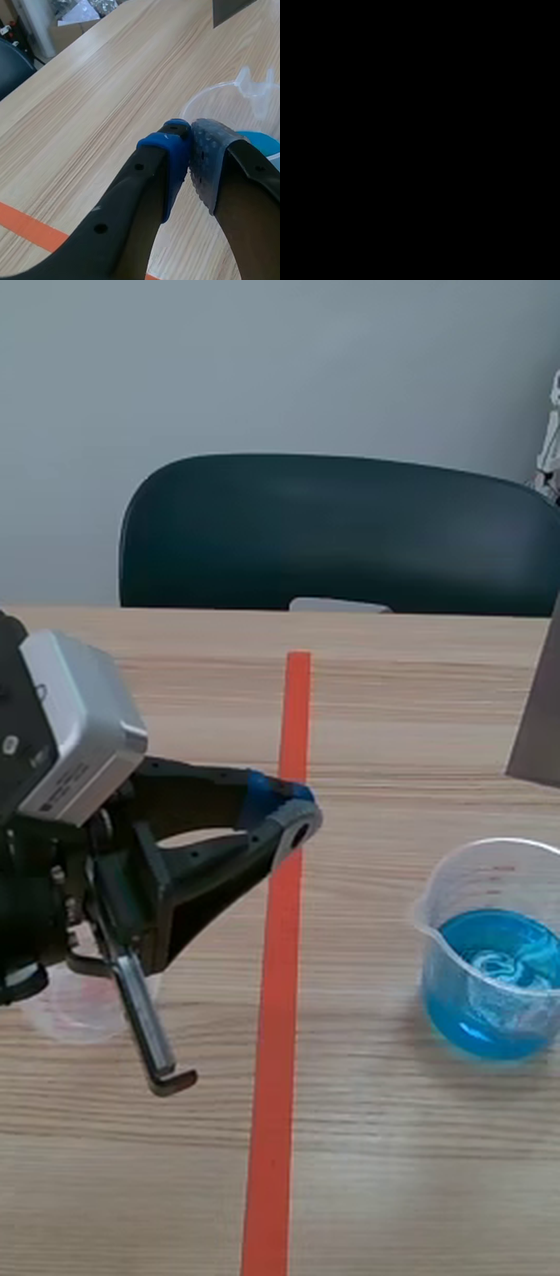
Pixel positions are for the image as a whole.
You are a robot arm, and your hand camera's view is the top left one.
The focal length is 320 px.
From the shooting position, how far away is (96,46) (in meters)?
0.57

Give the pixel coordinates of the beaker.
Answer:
(254,119)

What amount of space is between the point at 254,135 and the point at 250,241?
0.22 meters

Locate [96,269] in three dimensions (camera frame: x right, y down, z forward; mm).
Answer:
(-7, 22, 54)

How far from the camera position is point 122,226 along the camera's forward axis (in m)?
0.06

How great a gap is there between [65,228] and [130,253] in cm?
25.0

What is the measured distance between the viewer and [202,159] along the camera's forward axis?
0.344 feet

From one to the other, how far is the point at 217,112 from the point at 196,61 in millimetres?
206

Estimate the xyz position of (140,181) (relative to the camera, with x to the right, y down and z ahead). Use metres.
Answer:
(0.000, 0.010, 0.077)

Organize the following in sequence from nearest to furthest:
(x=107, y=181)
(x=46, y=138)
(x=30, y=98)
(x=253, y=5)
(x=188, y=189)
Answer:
1. (x=188, y=189)
2. (x=107, y=181)
3. (x=46, y=138)
4. (x=30, y=98)
5. (x=253, y=5)

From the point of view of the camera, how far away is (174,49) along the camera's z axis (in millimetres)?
497

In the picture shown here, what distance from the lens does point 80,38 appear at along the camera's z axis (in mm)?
605

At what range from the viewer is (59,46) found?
222.1 cm

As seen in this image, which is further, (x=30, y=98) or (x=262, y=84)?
(x=30, y=98)

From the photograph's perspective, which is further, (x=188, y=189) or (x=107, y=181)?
(x=107, y=181)

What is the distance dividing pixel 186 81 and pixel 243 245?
1.177ft

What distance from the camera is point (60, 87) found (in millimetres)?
487

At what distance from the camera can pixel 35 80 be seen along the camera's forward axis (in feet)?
1.71
